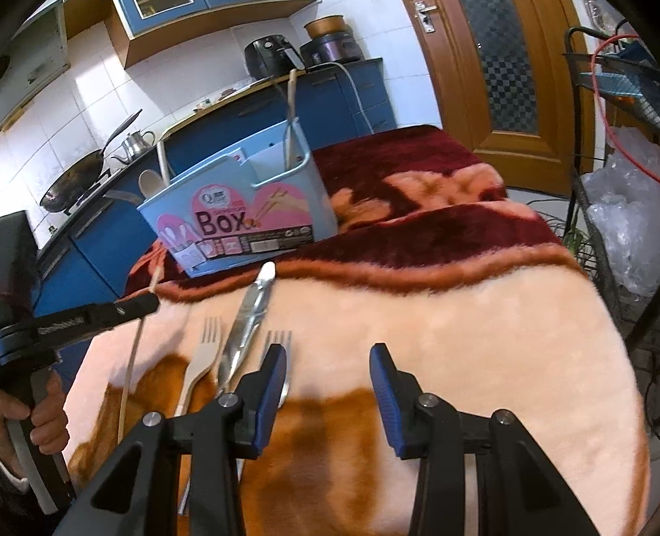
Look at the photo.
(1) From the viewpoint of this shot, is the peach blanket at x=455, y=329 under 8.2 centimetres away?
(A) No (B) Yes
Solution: A
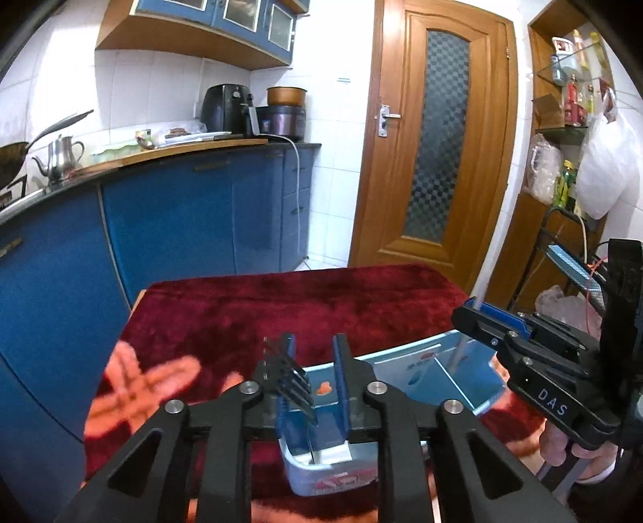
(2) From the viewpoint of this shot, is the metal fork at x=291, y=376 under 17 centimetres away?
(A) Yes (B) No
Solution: A
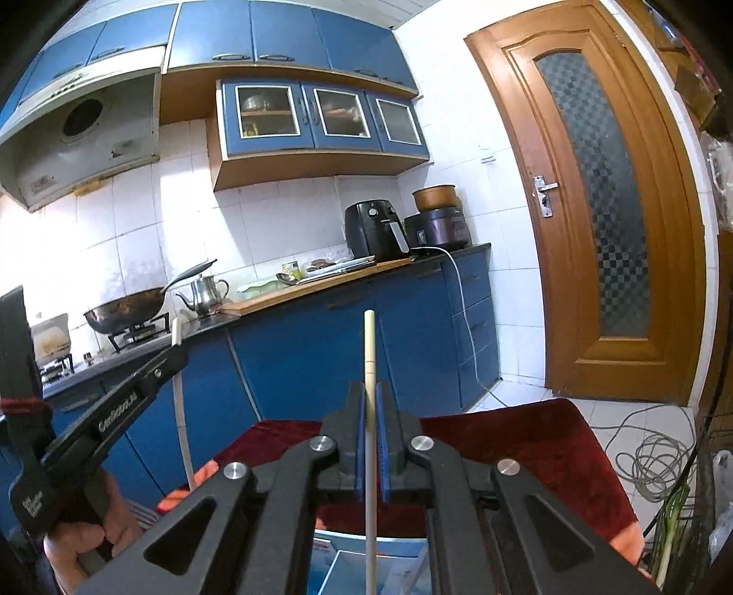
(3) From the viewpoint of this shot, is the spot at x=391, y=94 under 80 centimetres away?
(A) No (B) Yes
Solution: A
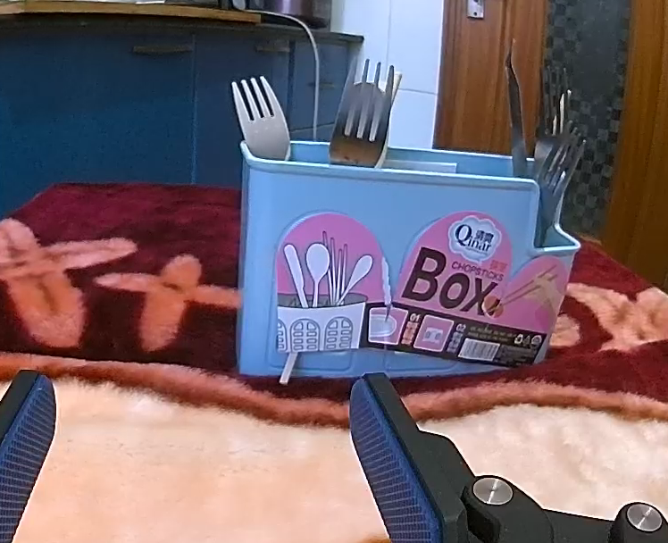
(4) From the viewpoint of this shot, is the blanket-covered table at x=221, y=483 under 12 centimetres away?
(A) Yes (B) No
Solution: B
